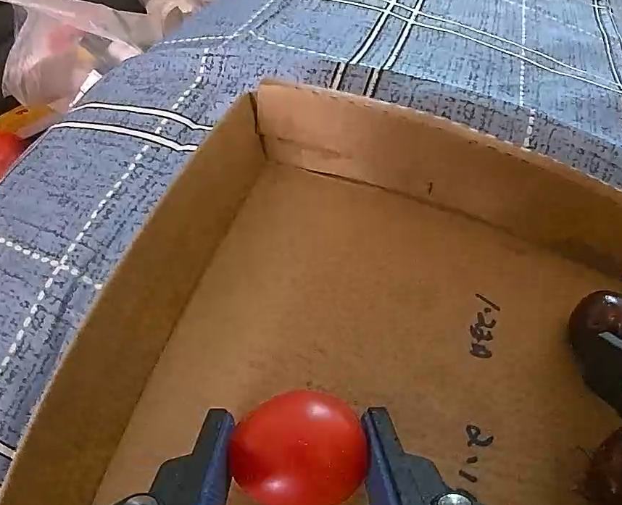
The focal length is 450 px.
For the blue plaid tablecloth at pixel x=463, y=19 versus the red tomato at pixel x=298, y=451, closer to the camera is the red tomato.
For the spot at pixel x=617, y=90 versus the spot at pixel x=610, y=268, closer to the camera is the spot at pixel x=610, y=268.
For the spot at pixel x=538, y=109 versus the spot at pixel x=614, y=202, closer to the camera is the spot at pixel x=614, y=202.
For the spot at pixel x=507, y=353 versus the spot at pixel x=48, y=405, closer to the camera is the spot at pixel x=48, y=405.
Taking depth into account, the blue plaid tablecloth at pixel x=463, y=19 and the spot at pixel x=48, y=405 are 12 inches apart.
